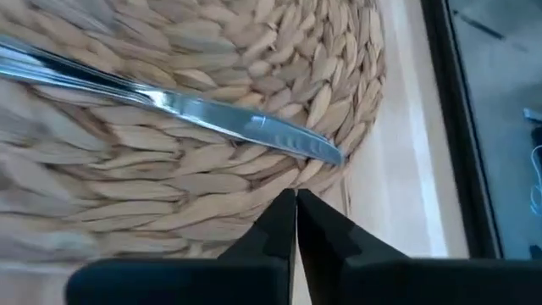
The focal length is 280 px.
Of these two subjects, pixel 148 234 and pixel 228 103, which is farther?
pixel 228 103

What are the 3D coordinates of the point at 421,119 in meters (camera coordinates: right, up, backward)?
(0.129, 0.029, -0.235)

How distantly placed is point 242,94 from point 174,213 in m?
0.08

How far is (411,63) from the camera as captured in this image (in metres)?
0.24

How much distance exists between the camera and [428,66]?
0.840ft

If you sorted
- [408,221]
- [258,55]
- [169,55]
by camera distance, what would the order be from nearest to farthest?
[169,55]
[258,55]
[408,221]

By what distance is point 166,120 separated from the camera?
5.36 inches

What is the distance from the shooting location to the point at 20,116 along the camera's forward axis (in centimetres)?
11.2

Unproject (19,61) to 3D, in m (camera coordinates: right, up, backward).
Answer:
(-0.105, 0.039, -0.115)

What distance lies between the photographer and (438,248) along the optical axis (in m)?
0.21

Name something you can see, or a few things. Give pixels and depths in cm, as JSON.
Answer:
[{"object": "silver knife", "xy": [203, 114], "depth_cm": 14.2}]

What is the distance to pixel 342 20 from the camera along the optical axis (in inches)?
8.34

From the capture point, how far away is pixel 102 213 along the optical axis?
11.8cm

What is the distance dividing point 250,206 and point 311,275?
0.07 metres

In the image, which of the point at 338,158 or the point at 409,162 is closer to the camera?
the point at 338,158

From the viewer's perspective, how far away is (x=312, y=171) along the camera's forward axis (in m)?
0.17

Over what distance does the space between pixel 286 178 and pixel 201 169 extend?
0.05m

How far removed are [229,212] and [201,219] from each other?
15 millimetres
